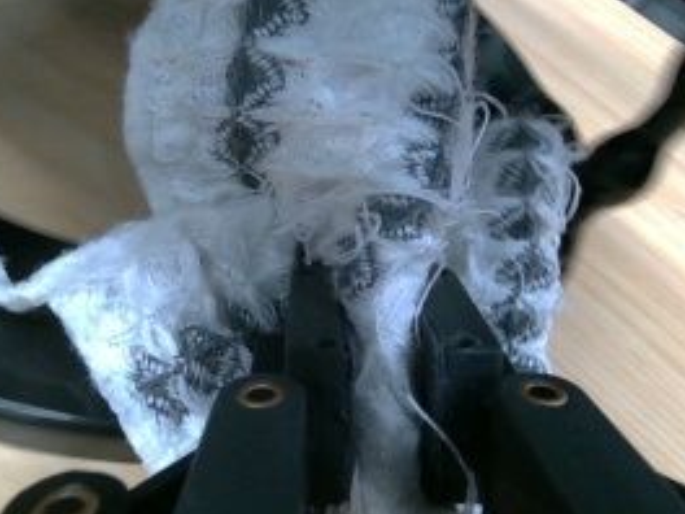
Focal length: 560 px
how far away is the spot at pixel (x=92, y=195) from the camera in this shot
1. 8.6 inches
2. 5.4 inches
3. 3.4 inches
2
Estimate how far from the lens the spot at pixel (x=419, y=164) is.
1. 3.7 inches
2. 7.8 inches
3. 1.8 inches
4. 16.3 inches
1
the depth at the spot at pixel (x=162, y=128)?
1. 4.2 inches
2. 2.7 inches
1
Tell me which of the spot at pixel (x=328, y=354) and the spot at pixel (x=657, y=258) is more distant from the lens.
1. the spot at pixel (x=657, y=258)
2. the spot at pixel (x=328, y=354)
1
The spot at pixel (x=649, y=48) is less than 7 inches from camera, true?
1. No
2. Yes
1
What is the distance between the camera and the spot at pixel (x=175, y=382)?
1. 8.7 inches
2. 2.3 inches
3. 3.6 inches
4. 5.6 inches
3
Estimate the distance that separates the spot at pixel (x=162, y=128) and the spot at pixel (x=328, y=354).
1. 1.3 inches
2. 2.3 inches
2
